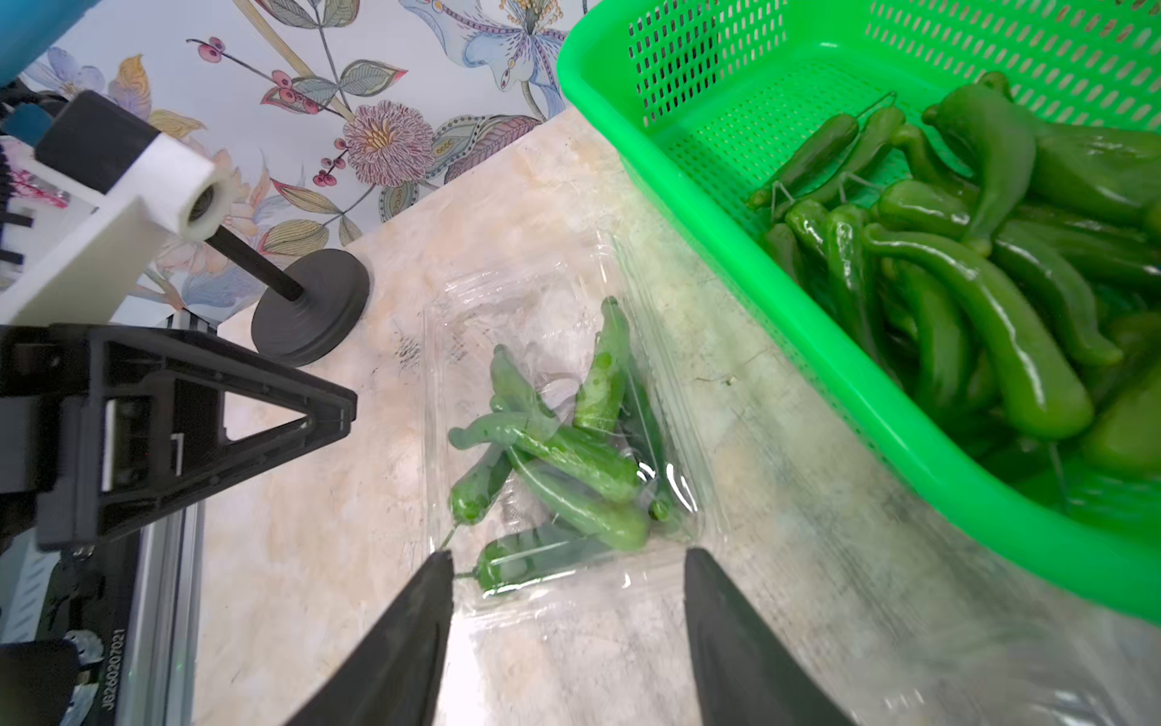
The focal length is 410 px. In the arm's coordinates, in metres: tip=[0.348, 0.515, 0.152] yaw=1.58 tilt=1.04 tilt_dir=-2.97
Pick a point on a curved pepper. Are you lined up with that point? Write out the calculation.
Curved pepper: pixel (1046, 397)
Spot straight below the gripper: (638, 601)
Gap right in the image ≈ 0.156 m
Gap up in the image ≈ 0.057 m
Image right, in the arm's axes = (cos(yaw), sin(yaw)) = (cos(1.58), sin(1.58)) = (-0.009, 1.000)
Image up, in the arm's axes = (-sin(yaw), cos(yaw)) = (-1.000, -0.009)
Move = gap right × image right + gap up × image up = 0.156 × (-0.009, 1.000) + 0.057 × (-1.000, -0.009) = (-0.058, 0.155) m
New position = tip + move = (0.348, 0.515) + (-0.058, 0.155) = (0.290, 0.670) m
Length of the move = √((-0.058)² + 0.155²) = 0.165 m
Lined up (within 0.02 m)? 0.165 ≥ 0.02, so no
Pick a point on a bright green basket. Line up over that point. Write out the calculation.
Bright green basket: pixel (707, 84)
Spot straight below the gripper: (638, 601)
Gap right in the image ≈ 0.089 m
Gap up in the image ≈ 0.342 m
Image right, in the arm's axes = (cos(yaw), sin(yaw)) = (cos(1.58), sin(1.58)) = (-0.009, 1.000)
Image up, in the arm's axes = (-sin(yaw), cos(yaw)) = (-1.000, -0.009)
Move = gap right × image right + gap up × image up = 0.089 × (-0.009, 1.000) + 0.342 × (-1.000, -0.009) = (-0.343, 0.086) m
New position = tip + move = (0.348, 0.515) + (-0.343, 0.086) = (0.005, 0.601) m
Length of the move = √((-0.343)² + 0.086²) = 0.354 m
Lined up before moving (within 0.02 m)? 0.354 ≥ 0.02, so no
